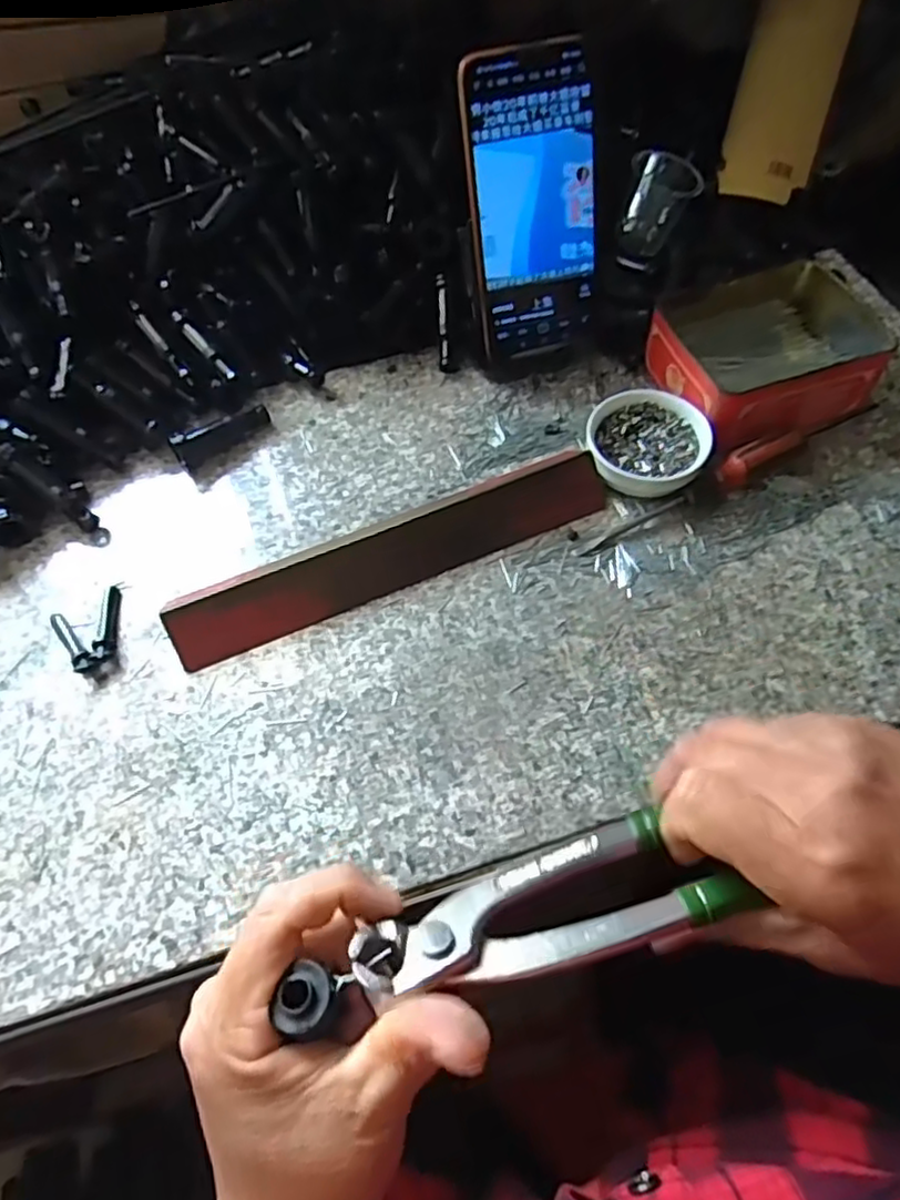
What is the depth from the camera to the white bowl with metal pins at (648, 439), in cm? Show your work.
Opposite edges: (585, 443), (713, 443)
True span across the view ≈ 7.8 cm
Span in the image = 713 - 585 = 128 px
Focal length ≈ 710 px
Distance from the camera = focal length × true span / span in the image = 710 × 7.8 / 128 = 43.3 cm
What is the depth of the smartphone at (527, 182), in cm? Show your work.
Opposite edges: (519, 45), (546, 356)
True span across the view ≈ 18.8 cm
Span in the image = √((546 - 519)² + (356 - 45)²) = 312 px
Distance from the camera = focal length × true span / span in the image = 710 × 18.8 / 312 = 42.8 cm
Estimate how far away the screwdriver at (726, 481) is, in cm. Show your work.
Opposite edges: (598, 554), (787, 433)
True span across the view ≈ 12.9 cm
Span in the image = √((787 - 598)² + (554 - 433)²) = 224 px
Distance from the camera = focal length × true span / span in the image = 710 × 12.9 / 224 = 40.9 cm
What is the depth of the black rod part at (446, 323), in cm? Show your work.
Opposite edges: (439, 273), (449, 374)
True span across the view ≈ 7.1 cm
Span in the image = √((449 - 439)² + (374 - 273)²) = 101 px
Distance from the camera = focal length × true span / span in the image = 710 × 7.1 / 101 = 49.9 cm
